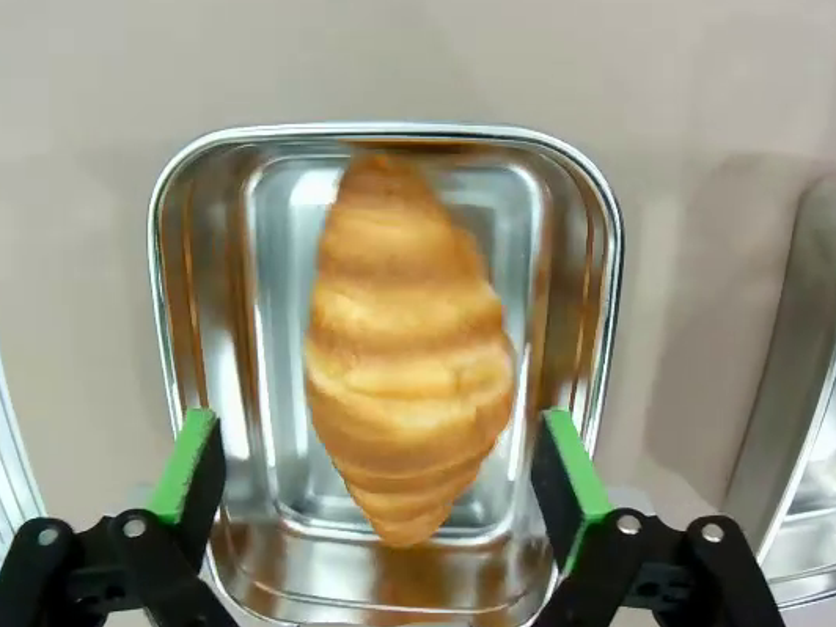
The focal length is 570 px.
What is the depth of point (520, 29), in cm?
17.5
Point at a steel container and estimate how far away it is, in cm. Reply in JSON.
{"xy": [173, 239], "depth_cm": 15.3}
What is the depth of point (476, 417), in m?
0.158
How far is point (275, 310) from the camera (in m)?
0.210
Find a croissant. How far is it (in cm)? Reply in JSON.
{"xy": [407, 351], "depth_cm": 15.1}
